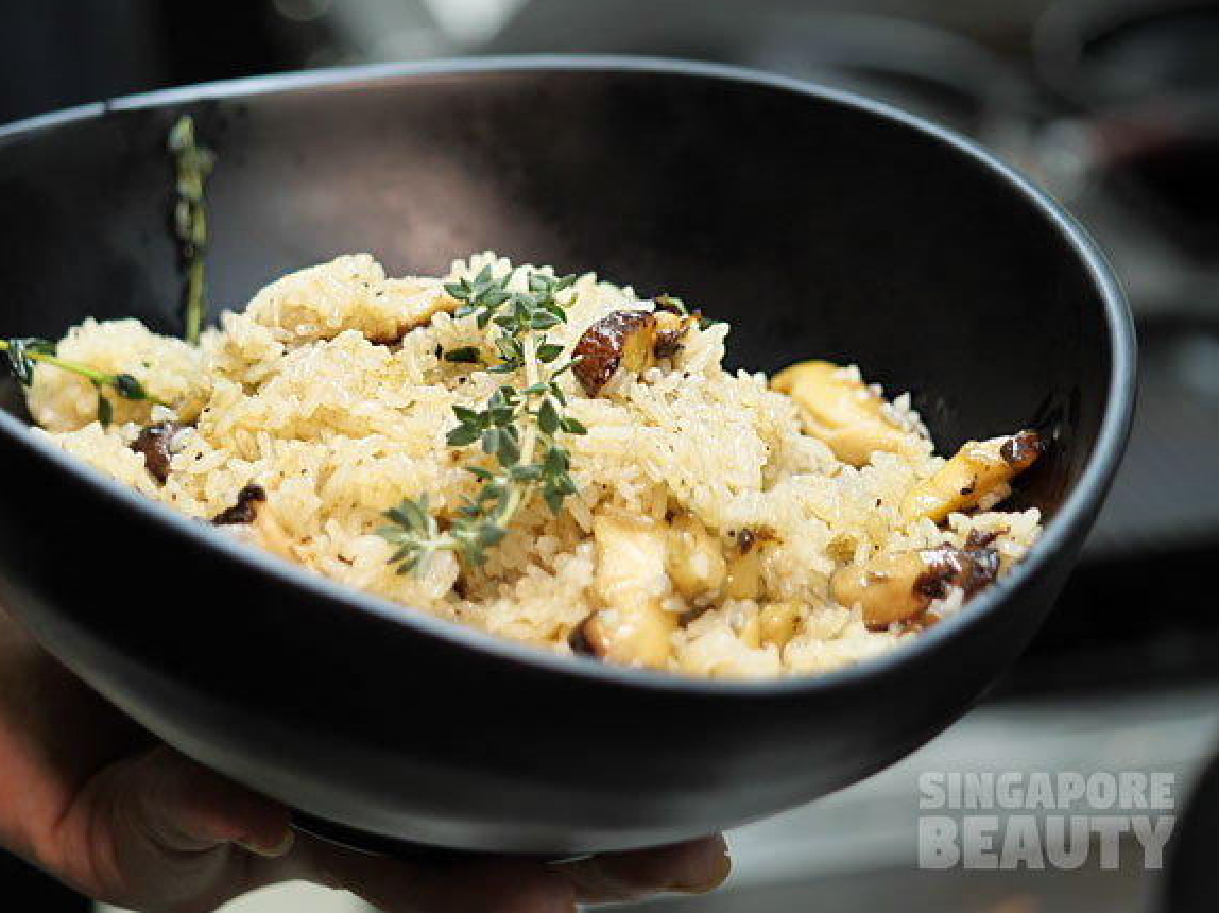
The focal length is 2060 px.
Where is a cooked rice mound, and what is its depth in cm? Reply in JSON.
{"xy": [640, 474], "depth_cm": 31.9}
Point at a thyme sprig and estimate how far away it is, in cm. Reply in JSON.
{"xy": [500, 423], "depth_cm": 31.7}
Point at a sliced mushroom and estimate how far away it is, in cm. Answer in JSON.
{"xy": [349, 302], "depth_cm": 35.1}
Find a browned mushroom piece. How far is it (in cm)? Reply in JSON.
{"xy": [912, 582], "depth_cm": 31.2}
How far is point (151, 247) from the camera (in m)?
0.397
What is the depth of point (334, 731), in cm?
27.9
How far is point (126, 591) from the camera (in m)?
0.282
